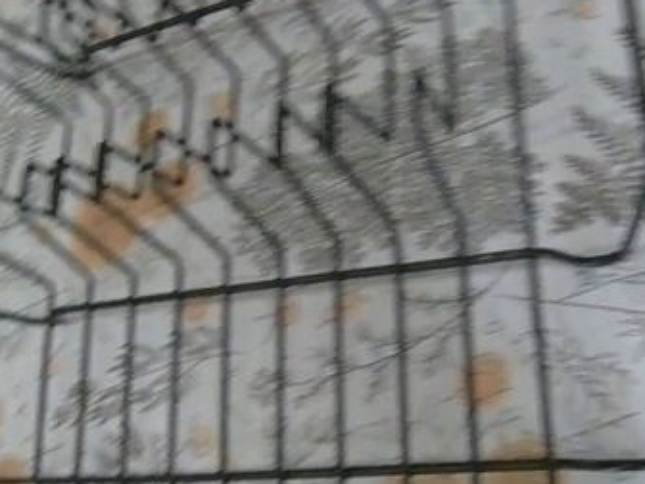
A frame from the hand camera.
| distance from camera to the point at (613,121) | 30.1 centimetres |
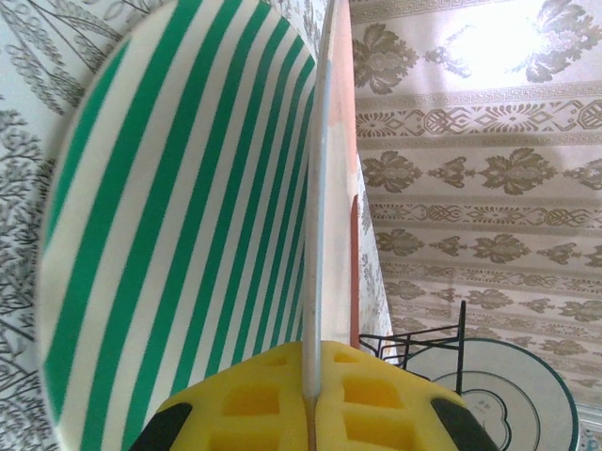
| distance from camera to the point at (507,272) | 53.5 centimetres |
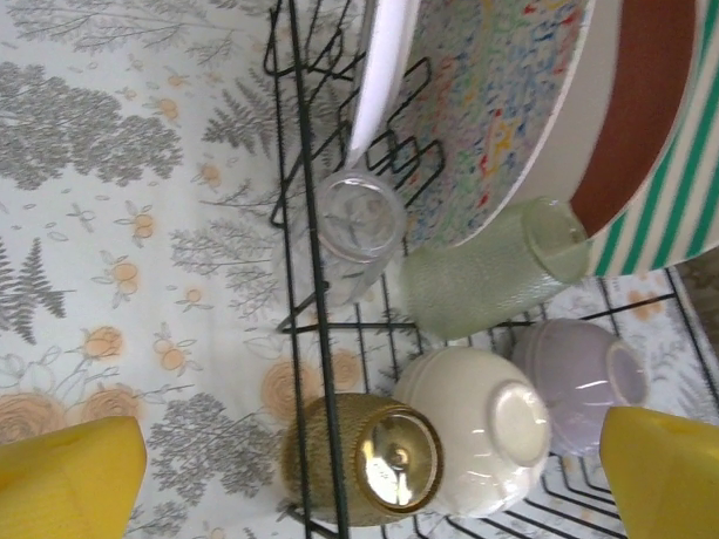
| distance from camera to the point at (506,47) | 26.5 centimetres |
